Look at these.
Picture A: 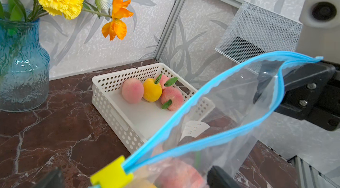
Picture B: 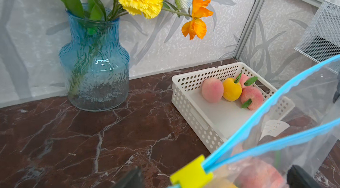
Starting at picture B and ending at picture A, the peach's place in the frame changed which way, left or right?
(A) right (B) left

(B) left

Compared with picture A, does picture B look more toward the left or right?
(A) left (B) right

(A) left

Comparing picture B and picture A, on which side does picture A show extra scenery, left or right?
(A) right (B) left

(A) right

